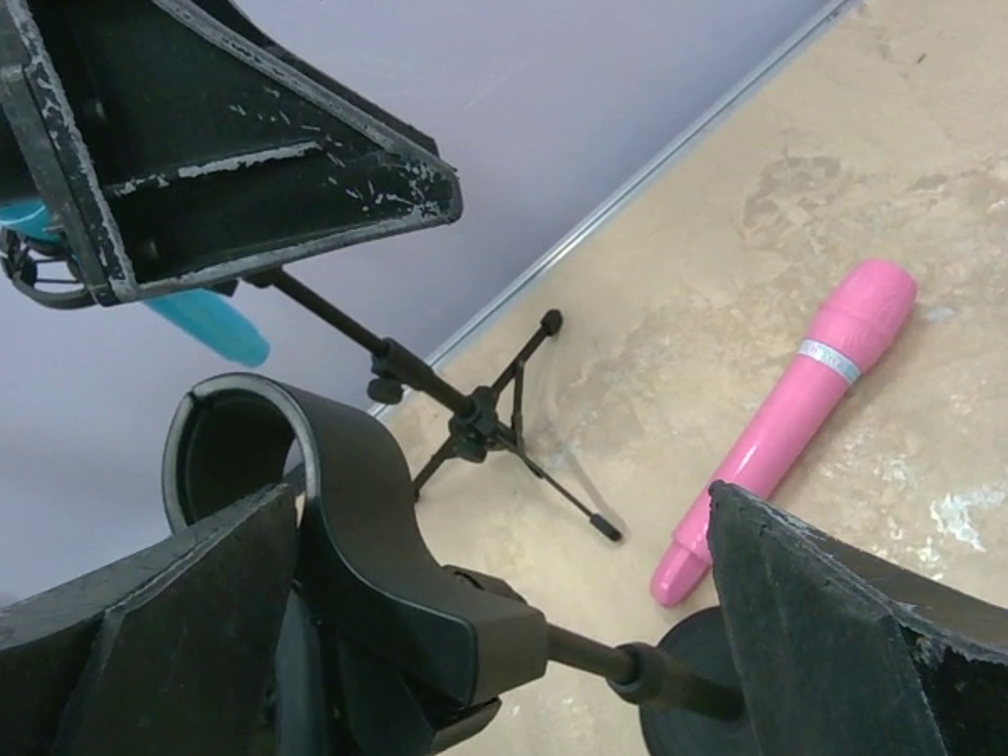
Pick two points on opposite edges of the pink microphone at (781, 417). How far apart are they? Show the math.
Real size ≈ 22.5 cm
Edge pixels: (652, 579), (900, 269)
Size in the image = √((900 − 652)² + (579 − 269)²) = 397 px
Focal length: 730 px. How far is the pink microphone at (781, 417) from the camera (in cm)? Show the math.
Depth = focal length × real size / size in the image = 730 × 22.5 / 397 = 41.4 cm
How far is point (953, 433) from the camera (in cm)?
39.2
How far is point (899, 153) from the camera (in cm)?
48.1
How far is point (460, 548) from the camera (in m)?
0.542
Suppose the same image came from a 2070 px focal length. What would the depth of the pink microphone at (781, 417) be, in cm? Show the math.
Depth = focal length × real size / size in the image = 2070 × 22.5 / 397 = 117.3 cm
